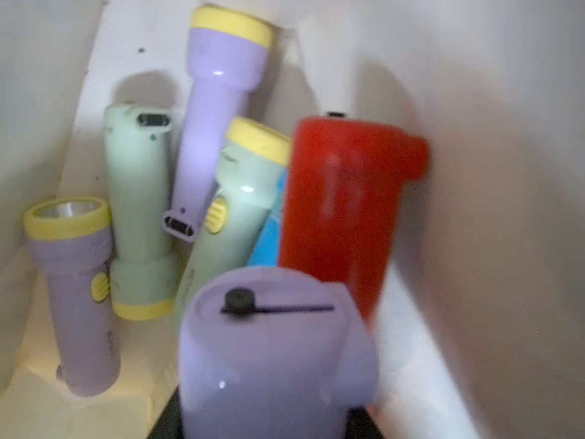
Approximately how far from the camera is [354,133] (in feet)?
0.334

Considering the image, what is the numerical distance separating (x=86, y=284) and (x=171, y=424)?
0.429 feet

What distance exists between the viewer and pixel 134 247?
175mm

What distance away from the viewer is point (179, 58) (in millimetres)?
166

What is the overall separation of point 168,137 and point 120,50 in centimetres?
4.9

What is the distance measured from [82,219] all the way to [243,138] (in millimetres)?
95

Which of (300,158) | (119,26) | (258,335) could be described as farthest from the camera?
(119,26)

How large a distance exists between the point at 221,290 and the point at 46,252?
5.41 inches

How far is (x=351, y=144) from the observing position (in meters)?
0.102

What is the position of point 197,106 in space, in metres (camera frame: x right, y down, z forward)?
(-0.048, -0.053, 0.160)

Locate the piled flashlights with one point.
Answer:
(140, 214)

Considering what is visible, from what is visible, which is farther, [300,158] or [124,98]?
[124,98]

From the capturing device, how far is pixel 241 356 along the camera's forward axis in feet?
0.221

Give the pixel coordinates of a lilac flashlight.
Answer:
(270, 375)

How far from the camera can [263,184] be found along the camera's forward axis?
0.151 m

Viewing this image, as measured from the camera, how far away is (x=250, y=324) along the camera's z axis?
0.073m

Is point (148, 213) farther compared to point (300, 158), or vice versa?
point (148, 213)

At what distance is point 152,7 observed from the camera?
0.158m

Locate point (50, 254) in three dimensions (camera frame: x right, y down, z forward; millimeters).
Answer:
(-126, 17, 160)
